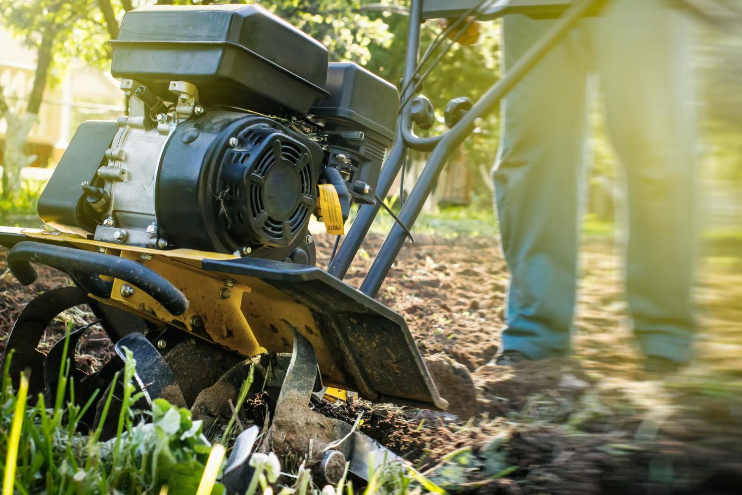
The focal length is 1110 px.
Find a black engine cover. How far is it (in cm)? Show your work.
Pixel: (237, 185)
Edges: (157, 185), (315, 188)
Apparent span = √((315 - 157)² + (188 - 185)²) = 158 px
Actual span ≈ 19.5 cm
Distance from the camera = focal length × actual span / apparent span = 1110 × 19.5 / 158 = 137.0 cm
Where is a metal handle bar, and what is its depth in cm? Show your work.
Pixel: (93, 266)
Edges: (10, 250), (187, 299)
Apparent span = √((187 - 10)² + (299 - 250)²) = 184 px
Actual span ≈ 21.3 cm
Distance from the camera = focal length × actual span / apparent span = 1110 × 21.3 / 184 = 128.5 cm
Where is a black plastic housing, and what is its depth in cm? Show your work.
Pixel: (223, 56)
Edges: (112, 41), (326, 75)
Apparent span = √((326 - 112)² + (75 - 41)²) = 217 px
Actual span ≈ 27.3 cm
Distance from the camera = focal length × actual span / apparent span = 1110 × 27.3 / 217 = 139.6 cm
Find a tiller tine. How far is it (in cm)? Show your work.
Pixel: (305, 430)
Edges: (245, 430), (403, 462)
Apparent span = √((403 - 245)² + (462 - 430)²) = 161 px
Actual span ≈ 19.2 cm
Distance from the camera = focal length × actual span / apparent span = 1110 × 19.2 / 161 = 132.4 cm
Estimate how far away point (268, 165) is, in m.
1.361
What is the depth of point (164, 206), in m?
1.365
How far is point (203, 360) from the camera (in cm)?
146.4
